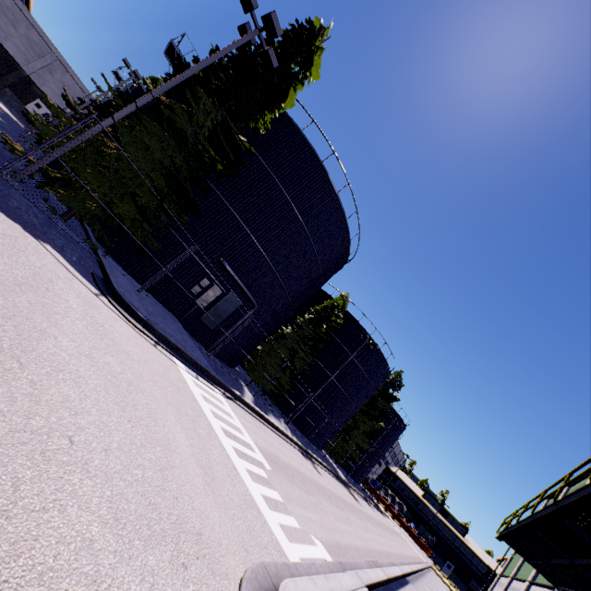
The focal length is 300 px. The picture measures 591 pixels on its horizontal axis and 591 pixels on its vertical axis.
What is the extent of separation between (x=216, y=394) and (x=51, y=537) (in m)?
8.79

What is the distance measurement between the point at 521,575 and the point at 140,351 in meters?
35.7

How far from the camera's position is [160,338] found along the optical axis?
9.52 m

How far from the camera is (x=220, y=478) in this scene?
17.6 ft

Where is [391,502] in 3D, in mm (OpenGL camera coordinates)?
(22145, -47575, -67812)

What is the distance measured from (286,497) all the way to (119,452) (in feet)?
20.0

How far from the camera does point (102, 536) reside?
2500 millimetres

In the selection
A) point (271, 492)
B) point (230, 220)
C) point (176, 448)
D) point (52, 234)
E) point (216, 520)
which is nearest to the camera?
point (216, 520)

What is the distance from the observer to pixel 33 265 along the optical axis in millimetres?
5758

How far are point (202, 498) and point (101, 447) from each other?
1813mm

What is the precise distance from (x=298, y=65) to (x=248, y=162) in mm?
5075

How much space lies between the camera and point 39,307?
4637 mm

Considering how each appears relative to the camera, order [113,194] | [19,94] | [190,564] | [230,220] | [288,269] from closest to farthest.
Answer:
[190,564]
[113,194]
[230,220]
[288,269]
[19,94]

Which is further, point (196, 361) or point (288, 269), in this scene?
point (288, 269)

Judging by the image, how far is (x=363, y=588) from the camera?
6469 millimetres

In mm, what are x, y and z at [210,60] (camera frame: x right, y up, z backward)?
(-3026, 8326, -10469)

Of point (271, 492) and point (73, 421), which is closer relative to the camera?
point (73, 421)

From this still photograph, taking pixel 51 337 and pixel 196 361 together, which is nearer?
pixel 51 337

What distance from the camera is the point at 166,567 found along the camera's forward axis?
281 centimetres

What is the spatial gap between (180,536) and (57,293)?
4903 mm

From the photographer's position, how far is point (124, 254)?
1428 centimetres

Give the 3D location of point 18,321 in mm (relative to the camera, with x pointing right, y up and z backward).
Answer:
(-3635, -345, -3871)

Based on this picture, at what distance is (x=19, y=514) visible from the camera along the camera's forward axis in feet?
6.86
